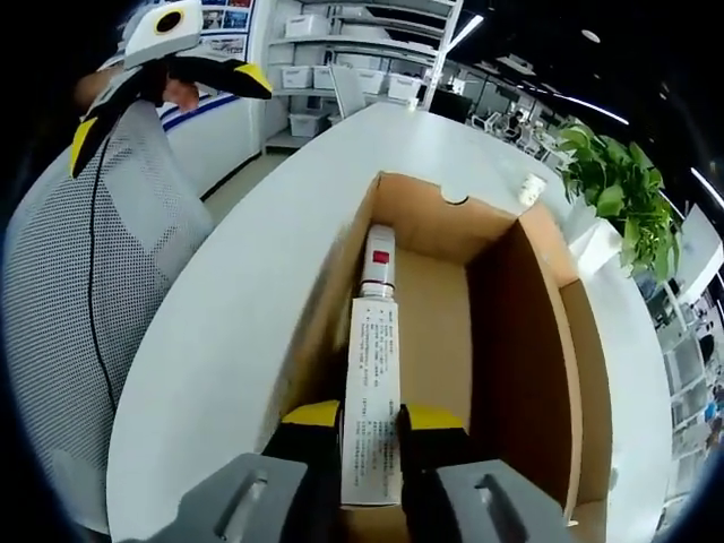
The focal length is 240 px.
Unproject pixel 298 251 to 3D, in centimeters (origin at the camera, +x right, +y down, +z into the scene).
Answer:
(-8.0, -4.4, 24.5)

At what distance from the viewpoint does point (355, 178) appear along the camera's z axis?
0.363 metres

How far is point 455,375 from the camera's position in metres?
0.193

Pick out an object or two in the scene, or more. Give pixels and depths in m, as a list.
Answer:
- white tube [379, 260]: 0.200 m
- open cardboard box [498, 328]: 0.199 m

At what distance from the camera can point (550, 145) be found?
363.6cm

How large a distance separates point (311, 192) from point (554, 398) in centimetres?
36.1

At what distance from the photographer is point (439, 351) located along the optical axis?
0.671ft

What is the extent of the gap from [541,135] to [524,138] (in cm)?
60.2

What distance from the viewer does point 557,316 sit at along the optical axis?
0.137m

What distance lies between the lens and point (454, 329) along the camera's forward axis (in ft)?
0.725

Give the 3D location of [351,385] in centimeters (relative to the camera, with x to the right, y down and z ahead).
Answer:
(-1.0, 4.3, 10.5)

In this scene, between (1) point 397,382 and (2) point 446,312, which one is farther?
(2) point 446,312

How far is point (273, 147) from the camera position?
2.051 meters

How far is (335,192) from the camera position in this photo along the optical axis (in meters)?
0.325

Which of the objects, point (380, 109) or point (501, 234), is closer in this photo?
point (501, 234)

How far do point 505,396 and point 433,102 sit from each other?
8.800ft

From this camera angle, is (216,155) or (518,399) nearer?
(518,399)

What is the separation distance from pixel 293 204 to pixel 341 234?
89 millimetres
